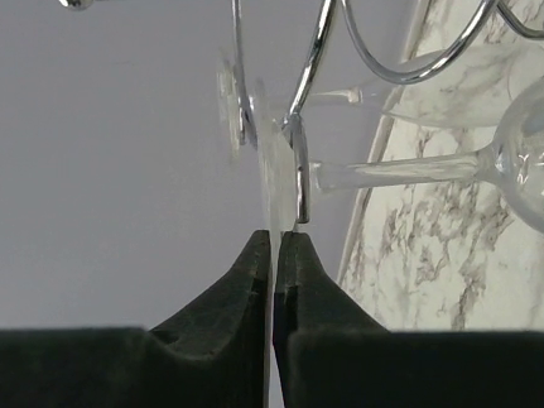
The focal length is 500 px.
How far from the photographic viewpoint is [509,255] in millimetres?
429

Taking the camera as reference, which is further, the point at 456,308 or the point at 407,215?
the point at 407,215

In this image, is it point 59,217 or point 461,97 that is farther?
point 59,217

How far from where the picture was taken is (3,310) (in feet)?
2.76

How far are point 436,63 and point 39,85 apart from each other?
45.9 centimetres

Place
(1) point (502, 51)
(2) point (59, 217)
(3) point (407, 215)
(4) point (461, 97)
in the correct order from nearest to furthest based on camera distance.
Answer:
(1) point (502, 51) < (4) point (461, 97) < (3) point (407, 215) < (2) point (59, 217)

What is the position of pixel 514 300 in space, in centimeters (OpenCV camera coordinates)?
(21.6, 8.5, 43.1)

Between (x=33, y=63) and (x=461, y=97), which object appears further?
(x=33, y=63)

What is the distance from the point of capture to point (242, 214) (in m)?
0.78

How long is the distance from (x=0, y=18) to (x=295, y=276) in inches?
19.11

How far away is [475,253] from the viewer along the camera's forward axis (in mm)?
483

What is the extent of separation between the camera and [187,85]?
0.57 m

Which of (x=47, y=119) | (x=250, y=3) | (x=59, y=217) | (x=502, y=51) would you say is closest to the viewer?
(x=502, y=51)

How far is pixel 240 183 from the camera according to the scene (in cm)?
72.5

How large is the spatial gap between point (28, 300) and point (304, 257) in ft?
2.74

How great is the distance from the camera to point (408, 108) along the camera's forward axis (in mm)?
569

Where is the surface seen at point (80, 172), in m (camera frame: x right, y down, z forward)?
(-0.242, -0.041, 0.641)

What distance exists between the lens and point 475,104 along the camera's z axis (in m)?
0.45

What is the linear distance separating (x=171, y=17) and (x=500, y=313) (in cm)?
43.3

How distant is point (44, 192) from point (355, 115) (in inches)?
16.49

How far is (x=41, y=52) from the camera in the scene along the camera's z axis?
1.657 feet

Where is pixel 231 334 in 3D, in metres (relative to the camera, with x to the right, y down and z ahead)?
(-0.006, 0.020, 0.077)

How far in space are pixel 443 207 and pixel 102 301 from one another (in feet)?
2.03
